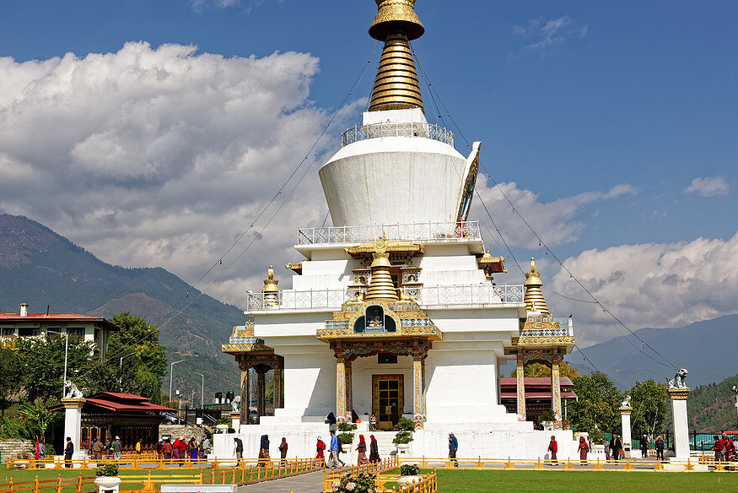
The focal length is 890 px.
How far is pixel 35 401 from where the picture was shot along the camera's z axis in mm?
68896

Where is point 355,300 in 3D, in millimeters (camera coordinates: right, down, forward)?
(-641, 2549, 42273)

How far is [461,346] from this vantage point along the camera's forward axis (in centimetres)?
4309

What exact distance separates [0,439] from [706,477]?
1350 inches

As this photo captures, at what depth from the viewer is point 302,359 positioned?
44745 millimetres

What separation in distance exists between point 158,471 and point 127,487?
6.62m

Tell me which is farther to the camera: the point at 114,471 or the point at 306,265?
the point at 306,265

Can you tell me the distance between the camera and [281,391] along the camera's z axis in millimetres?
60779

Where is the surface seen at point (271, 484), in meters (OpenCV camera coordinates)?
(-2.87, 7.00, 26.06)

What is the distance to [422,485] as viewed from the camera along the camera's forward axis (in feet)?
69.0

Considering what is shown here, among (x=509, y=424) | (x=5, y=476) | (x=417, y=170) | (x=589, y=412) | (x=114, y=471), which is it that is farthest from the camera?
(x=589, y=412)

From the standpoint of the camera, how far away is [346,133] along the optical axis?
1955 inches

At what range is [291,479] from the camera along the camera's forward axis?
28.5 meters

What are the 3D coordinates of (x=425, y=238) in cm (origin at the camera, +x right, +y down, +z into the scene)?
(293, -42, 4615)

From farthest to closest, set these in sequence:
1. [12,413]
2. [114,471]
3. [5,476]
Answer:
[12,413] → [5,476] → [114,471]

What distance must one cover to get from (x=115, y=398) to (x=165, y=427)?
14.5 meters

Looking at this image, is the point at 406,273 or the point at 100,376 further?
the point at 100,376

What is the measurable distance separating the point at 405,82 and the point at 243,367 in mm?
18498

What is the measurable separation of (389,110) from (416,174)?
17.8 ft

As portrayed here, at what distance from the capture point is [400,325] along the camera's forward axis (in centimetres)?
3982

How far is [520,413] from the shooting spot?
49.1 m

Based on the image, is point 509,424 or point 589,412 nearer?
point 509,424

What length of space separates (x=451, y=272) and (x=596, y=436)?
15902 millimetres
